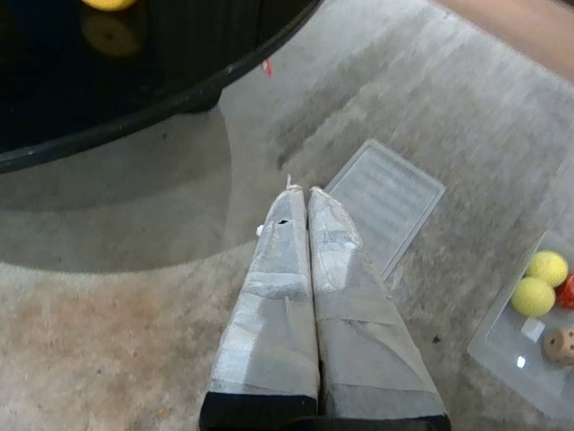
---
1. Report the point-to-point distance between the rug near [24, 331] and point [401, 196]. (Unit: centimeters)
The actual distance between the rug near [24, 331] and point [401, 196] is close to 69.3 cm.
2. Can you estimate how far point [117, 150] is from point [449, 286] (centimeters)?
A straight line from point [449, 286] to point [117, 150] would be 65.7 cm long.
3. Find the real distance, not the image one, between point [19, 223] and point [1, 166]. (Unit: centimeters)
The actual distance between point [19, 223] and point [1, 166] is close to 49.8 cm.
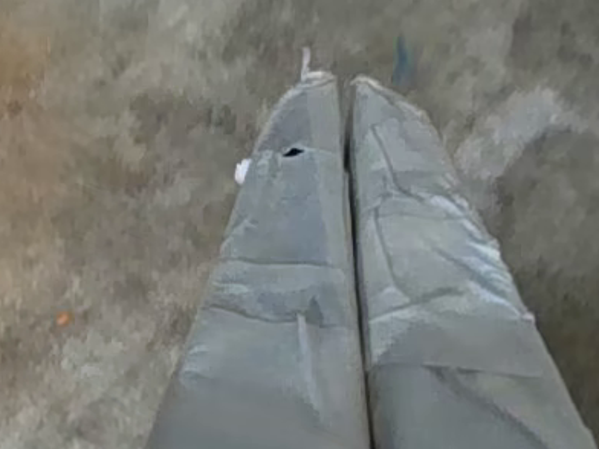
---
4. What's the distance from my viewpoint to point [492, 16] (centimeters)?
The depth of point [492, 16] is 59.6 cm.
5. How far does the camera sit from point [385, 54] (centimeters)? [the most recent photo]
The estimated depth of point [385, 54] from the camera is 59.1 cm.
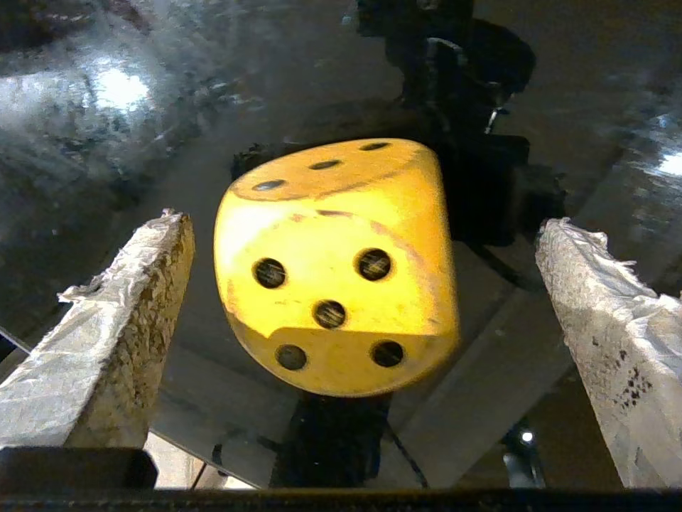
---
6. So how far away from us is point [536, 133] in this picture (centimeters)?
The depth at point [536, 133] is 12.2 cm.
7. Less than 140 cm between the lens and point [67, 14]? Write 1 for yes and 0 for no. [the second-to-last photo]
1
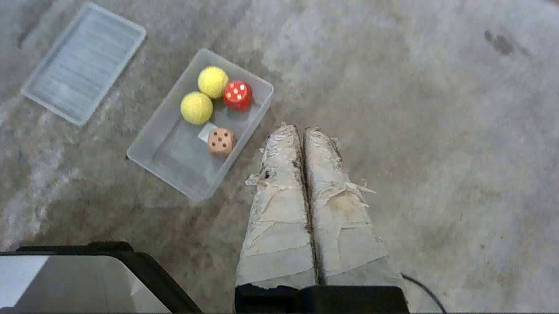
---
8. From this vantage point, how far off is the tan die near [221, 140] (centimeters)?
Looking through the camera, the tan die near [221, 140] is about 61.4 cm away.
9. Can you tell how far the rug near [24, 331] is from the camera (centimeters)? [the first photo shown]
From where the picture was taken, the rug near [24, 331] is about 64.9 cm away.
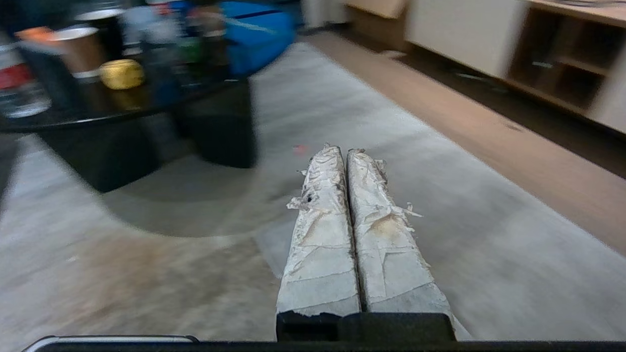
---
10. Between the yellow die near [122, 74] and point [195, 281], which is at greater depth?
Of the yellow die near [122, 74] and point [195, 281], the camera is farther from point [195, 281].
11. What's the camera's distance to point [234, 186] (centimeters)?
The distance from the camera to point [234, 186] is 109.9 cm.
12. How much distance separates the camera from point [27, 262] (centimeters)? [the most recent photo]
The range from the camera to point [27, 262] is 90.9 cm.
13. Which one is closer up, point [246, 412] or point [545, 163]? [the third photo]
Depth-wise, of point [246, 412] and point [545, 163], the nearer is point [545, 163].
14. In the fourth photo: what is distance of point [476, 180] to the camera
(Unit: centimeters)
Seen from the camera, point [476, 180] lies at a depth of 64.6 cm.
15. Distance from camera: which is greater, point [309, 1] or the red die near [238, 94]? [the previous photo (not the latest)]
Between point [309, 1] and the red die near [238, 94], the one lying at greater depth is point [309, 1].
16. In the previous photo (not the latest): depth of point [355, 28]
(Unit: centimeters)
Point [355, 28] sits 72.5 cm from the camera.
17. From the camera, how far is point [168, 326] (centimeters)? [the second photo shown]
The picture puts point [168, 326] at a depth of 58.3 cm.
